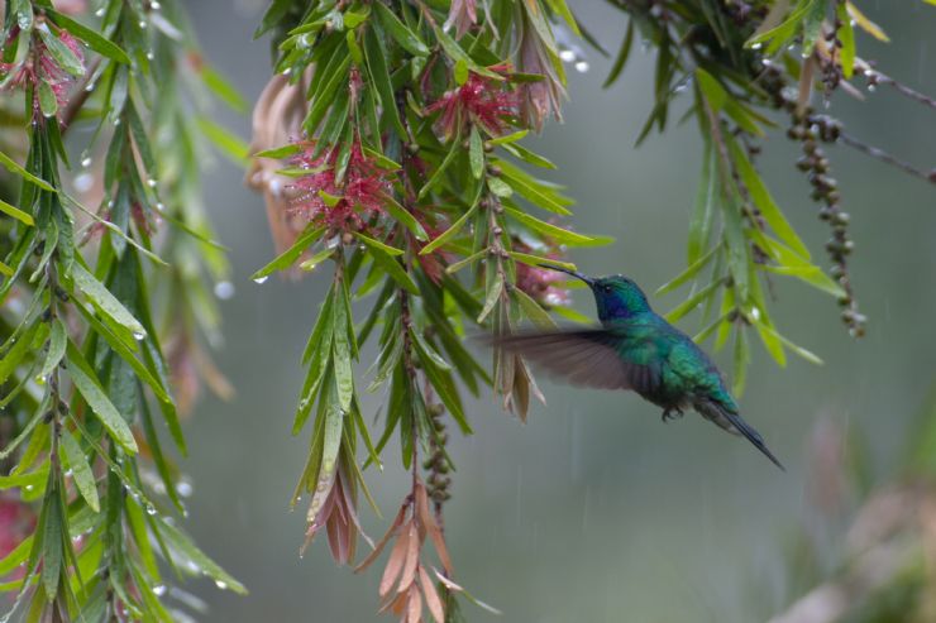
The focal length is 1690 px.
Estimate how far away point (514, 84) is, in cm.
50.5
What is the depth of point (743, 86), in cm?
59.0
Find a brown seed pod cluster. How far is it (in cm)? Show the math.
Position in the image: (830, 205)
Endpoints: (810, 114), (858, 336)
Size in pixels = sqrt((858 - 810)^2 + (336 - 114)^2) = 227 px
Real size: about 7.7 cm
Distance from the camera = focal length * real size / size in pixels = 1690 * 7.7 / 227 = 57.3 cm
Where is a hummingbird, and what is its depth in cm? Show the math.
Position in the image: (636, 358)
Endpoints: (502, 335), (783, 469)
Size in pixels = sqrt((783 - 502)^2 + (469 - 335)^2) = 311 px
Real size: about 12.0 cm
Distance from the camera = focal length * real size / size in pixels = 1690 * 12.0 / 311 = 65.2 cm
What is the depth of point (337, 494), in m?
0.489
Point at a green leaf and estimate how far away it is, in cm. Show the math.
Position in the image: (99, 399)
Endpoints: (68, 341), (133, 453)
Size in pixels = sqrt((133 - 68)^2 + (453 - 341)^2) = 129 px
Real size: about 3.7 cm
Distance from the camera = focal length * real size / size in pixels = 1690 * 3.7 / 129 = 48.5 cm
